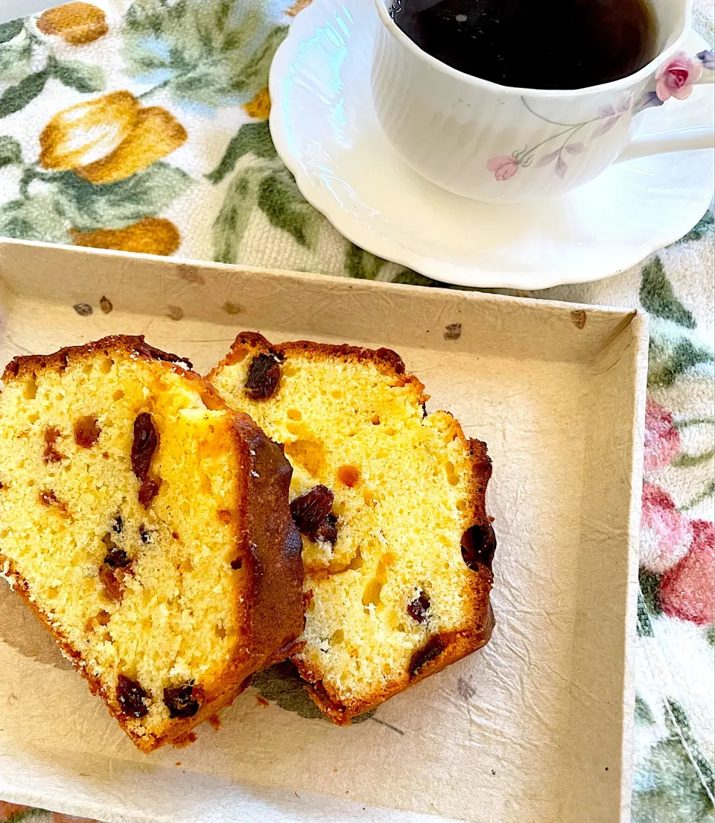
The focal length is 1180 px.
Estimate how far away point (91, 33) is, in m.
0.37
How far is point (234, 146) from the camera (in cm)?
36.1
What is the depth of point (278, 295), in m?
0.32
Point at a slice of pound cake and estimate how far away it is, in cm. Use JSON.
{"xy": [373, 514], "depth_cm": 29.9}
